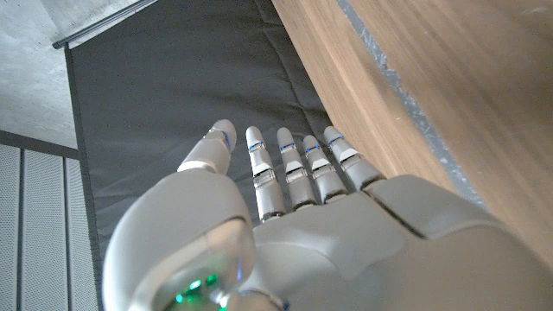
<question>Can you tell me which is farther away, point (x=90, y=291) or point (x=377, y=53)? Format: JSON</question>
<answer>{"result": "point (x=90, y=291)"}</answer>
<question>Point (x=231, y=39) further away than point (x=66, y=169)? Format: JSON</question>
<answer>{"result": false}</answer>
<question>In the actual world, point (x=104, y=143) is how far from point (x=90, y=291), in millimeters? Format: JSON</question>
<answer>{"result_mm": 983}</answer>
